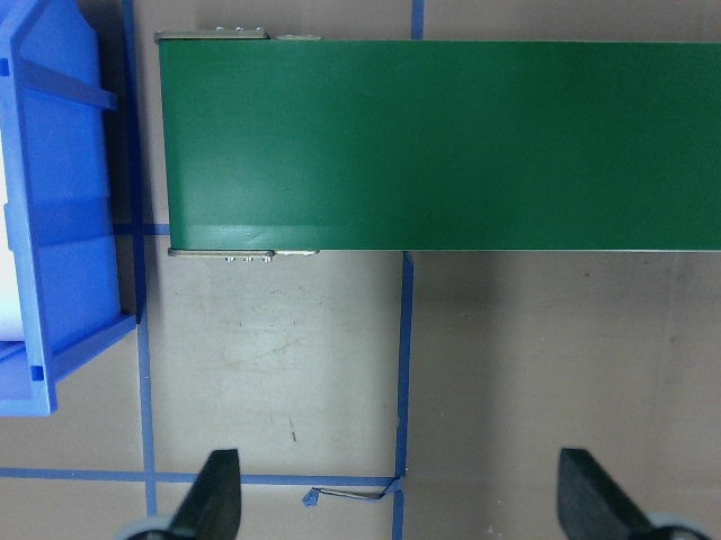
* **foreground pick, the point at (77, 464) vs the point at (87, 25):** point at (87, 25)
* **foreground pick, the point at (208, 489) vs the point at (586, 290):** point at (208, 489)
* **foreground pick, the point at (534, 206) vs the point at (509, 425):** point at (534, 206)
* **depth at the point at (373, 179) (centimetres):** 39.2
